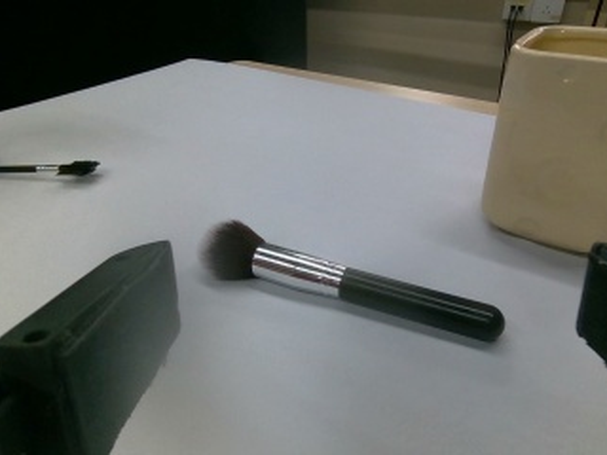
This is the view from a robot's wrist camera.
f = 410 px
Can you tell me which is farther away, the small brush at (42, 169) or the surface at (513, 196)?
The small brush at (42, 169).
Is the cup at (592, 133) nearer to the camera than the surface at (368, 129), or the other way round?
The cup at (592, 133).
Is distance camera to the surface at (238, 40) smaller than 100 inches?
Yes.
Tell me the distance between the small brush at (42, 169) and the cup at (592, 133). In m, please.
0.400 meters.
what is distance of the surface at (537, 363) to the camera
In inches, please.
6.8 inches.
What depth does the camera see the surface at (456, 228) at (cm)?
25.7 centimeters.
